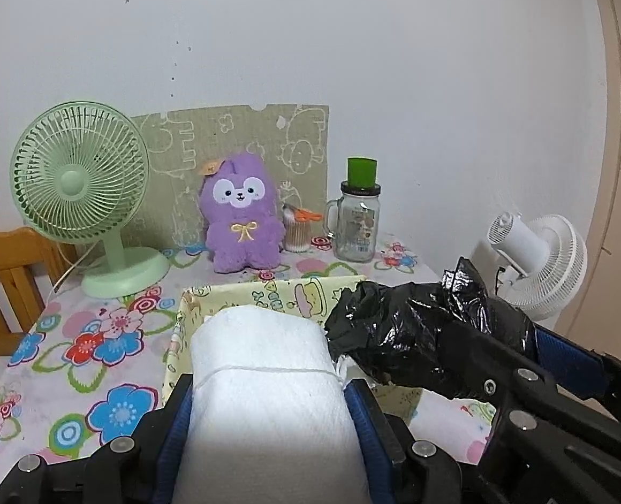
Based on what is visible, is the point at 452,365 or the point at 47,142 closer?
the point at 452,365

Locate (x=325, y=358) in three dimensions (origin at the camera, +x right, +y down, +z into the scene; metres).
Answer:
(0.006, 0.039, 0.118)

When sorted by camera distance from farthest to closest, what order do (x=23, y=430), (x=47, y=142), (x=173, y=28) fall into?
(x=173, y=28) > (x=47, y=142) > (x=23, y=430)

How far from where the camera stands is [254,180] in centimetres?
58.3

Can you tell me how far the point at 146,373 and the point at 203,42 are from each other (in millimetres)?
576

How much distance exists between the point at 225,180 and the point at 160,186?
150mm

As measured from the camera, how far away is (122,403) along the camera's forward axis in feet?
0.932

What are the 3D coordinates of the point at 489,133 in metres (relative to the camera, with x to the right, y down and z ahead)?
(0.471, -0.321, 0.733)

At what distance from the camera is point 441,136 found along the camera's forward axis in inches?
27.88

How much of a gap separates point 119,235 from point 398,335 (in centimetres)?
53.5

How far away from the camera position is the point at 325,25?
55.1cm

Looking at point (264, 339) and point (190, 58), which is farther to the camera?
point (190, 58)

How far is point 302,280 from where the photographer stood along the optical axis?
34.1 centimetres

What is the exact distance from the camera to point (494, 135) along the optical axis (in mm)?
739

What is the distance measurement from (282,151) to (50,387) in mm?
572

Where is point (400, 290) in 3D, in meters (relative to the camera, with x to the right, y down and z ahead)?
(0.038, 0.015, 0.135)

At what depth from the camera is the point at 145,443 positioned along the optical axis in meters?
0.067

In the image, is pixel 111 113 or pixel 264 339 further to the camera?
pixel 111 113

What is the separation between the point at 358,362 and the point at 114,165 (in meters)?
0.406

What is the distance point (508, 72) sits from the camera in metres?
0.671

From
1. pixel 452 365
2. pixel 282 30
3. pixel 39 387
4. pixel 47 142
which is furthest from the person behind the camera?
pixel 282 30

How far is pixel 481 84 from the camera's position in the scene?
2.206 ft

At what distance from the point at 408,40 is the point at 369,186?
0.375 m
